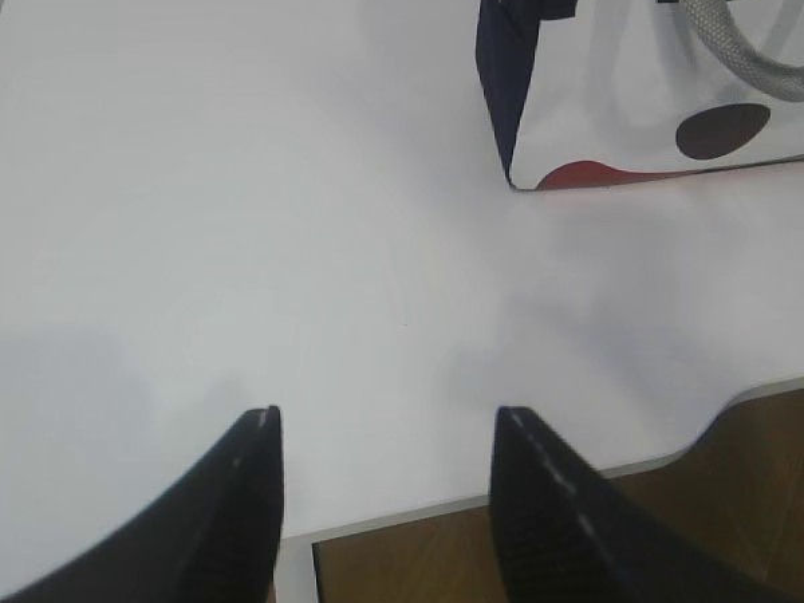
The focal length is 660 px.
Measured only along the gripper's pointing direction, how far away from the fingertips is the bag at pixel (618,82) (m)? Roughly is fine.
0.26

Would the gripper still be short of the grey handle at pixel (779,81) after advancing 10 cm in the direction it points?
yes

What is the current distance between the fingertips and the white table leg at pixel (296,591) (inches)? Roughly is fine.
9

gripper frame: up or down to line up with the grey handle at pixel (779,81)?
up

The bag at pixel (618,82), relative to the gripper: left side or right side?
right

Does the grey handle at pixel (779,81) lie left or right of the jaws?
right

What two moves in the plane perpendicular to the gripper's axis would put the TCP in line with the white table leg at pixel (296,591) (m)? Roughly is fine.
0.04 to the left, 0.17 down

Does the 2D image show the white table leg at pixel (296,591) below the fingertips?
yes

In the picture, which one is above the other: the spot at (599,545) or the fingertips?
the fingertips

